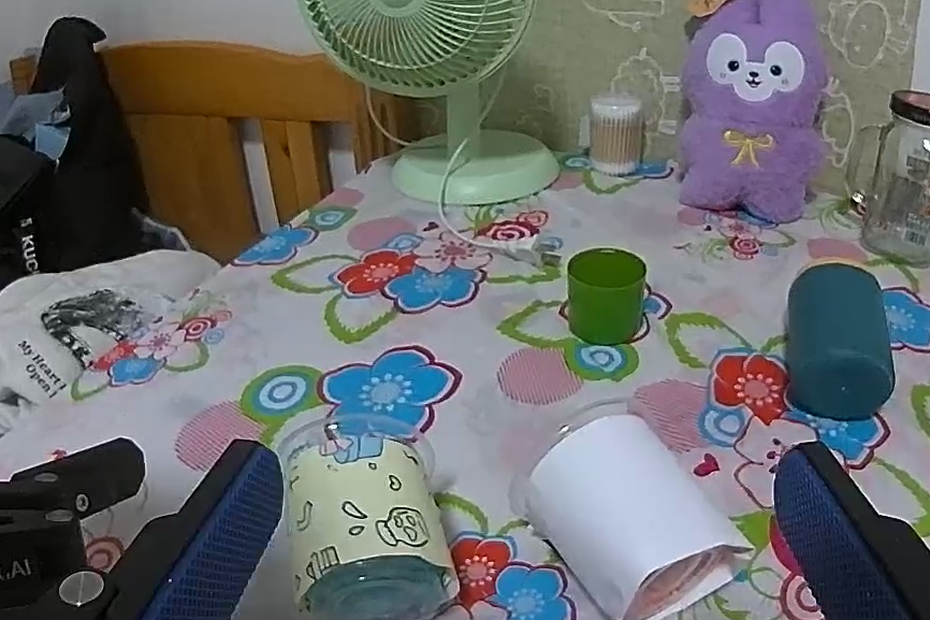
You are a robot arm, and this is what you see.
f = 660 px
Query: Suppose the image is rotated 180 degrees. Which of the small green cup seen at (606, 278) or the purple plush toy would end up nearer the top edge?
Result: the small green cup
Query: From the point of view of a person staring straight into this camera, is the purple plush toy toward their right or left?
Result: left
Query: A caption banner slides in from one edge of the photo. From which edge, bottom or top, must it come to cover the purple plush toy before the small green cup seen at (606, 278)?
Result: top
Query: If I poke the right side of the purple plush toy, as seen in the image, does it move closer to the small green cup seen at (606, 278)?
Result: yes
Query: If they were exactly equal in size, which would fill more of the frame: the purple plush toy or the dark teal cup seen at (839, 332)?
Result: the dark teal cup
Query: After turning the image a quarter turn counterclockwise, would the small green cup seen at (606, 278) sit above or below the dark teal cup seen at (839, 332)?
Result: below
